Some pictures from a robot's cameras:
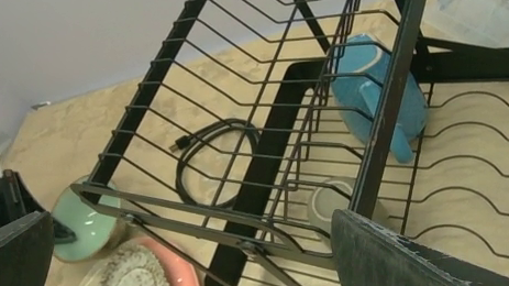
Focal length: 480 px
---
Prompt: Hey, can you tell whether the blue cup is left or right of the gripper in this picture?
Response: right

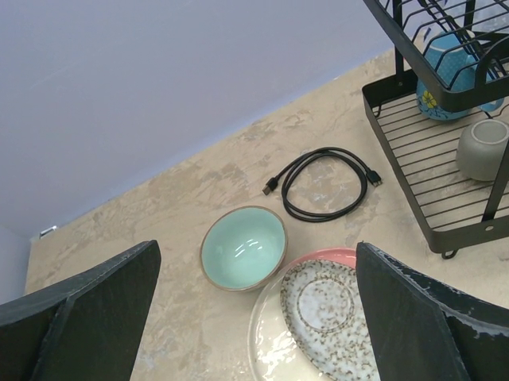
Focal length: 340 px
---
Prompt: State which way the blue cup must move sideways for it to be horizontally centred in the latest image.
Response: left

